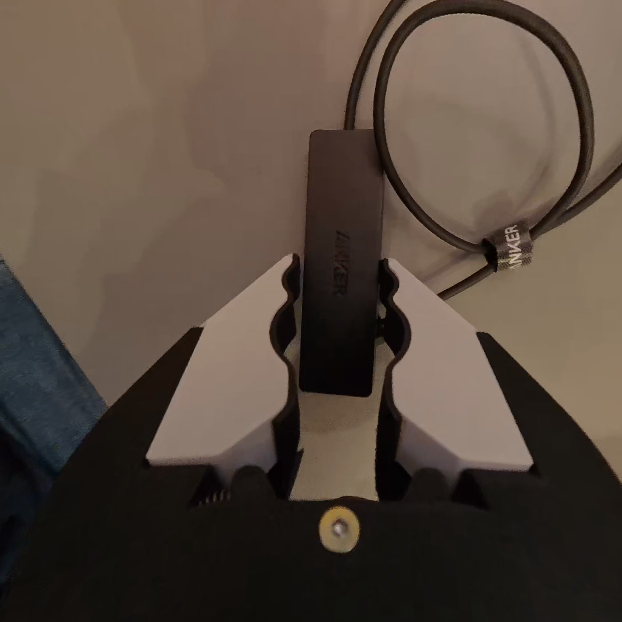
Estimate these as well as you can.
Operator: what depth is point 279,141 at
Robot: 0.15 m
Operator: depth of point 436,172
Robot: 0.14 m
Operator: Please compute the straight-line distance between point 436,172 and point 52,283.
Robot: 0.20 m
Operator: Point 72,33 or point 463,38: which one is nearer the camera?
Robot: point 463,38
